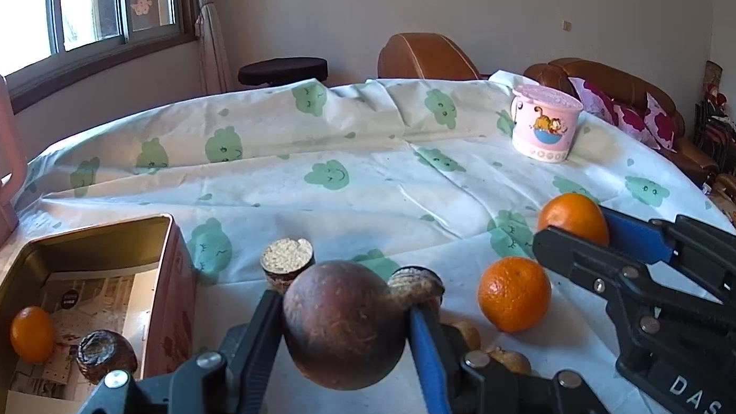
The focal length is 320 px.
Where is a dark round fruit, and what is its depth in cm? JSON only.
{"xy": [345, 328], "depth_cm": 9.4}
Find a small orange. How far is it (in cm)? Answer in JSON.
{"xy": [515, 289], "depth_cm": 15.6}
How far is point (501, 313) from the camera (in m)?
0.157
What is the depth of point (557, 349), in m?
0.150
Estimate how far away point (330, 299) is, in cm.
9.9
